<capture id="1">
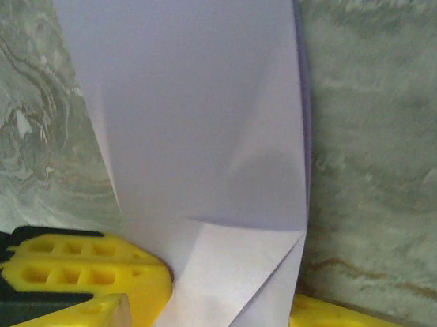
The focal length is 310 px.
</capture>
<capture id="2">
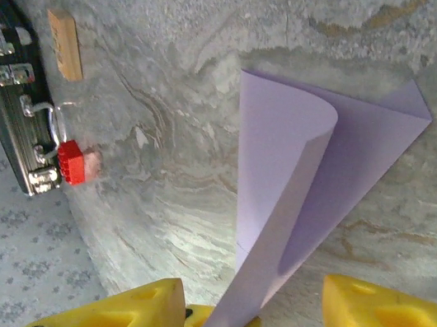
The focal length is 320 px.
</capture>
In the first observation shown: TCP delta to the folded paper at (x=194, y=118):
Left: 1 millimeter / up: 49 millimeters / forward: 35 millimeters
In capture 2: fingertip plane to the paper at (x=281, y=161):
65 millimeters
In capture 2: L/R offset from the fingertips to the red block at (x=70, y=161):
Left: 244 millimeters
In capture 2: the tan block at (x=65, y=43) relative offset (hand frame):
Left: 174 millimeters / up: 52 millimeters / forward: 254 millimeters
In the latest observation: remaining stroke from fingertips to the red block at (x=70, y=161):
330 millimeters
